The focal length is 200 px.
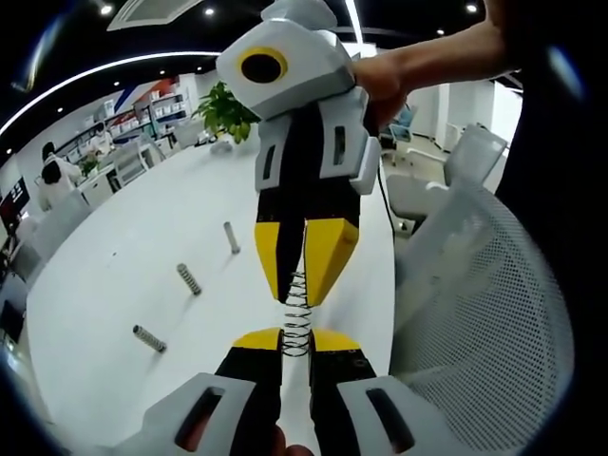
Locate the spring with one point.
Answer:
[297, 317]

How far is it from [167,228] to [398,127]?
3.009 metres

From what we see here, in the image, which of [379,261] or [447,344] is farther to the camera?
[379,261]

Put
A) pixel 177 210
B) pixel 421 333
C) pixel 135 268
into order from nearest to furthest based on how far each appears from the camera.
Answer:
pixel 421 333 → pixel 135 268 → pixel 177 210

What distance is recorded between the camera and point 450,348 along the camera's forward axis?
15.3 cm

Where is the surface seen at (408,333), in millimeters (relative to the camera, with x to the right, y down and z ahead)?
(145, 128, 213)

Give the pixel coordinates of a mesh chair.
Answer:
(475,285)

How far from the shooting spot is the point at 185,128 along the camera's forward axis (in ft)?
3.673

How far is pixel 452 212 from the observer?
202 mm

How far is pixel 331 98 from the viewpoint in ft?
0.342

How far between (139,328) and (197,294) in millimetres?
113

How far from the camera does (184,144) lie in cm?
115.4

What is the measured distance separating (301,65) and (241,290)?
0.872ft

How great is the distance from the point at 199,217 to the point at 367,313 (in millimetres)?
399

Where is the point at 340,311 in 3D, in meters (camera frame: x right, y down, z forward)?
(0.052, 0.093, 0.236)

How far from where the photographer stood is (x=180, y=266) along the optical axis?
229 mm

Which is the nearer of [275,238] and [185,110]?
[275,238]

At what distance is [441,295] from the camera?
0.673 ft

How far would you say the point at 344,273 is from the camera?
0.925 ft
